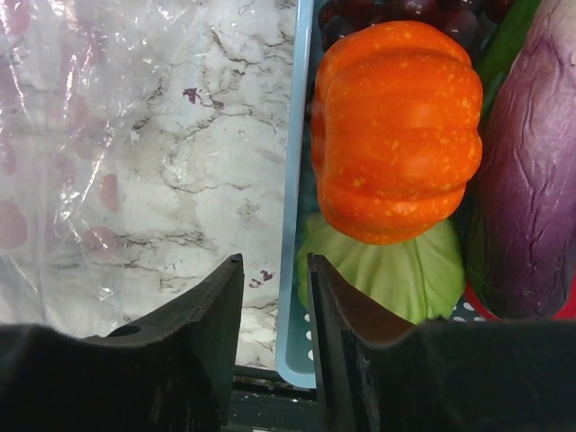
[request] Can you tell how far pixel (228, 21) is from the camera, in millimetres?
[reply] 199 mm
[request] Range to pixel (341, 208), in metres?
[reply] 0.127 m
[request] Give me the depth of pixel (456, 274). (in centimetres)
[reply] 17.8 cm
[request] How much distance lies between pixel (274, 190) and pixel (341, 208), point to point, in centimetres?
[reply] 11.9 cm
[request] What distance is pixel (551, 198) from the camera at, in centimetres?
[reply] 12.7 cm
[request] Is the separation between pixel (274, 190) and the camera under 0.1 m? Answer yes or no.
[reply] no
